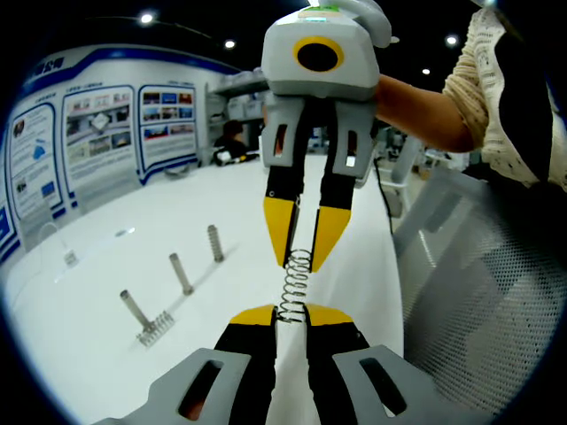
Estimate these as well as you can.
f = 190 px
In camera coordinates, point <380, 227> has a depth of 35.0 cm.
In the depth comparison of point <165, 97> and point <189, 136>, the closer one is point <165, 97>.
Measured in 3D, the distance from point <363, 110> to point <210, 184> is 72.9 cm.
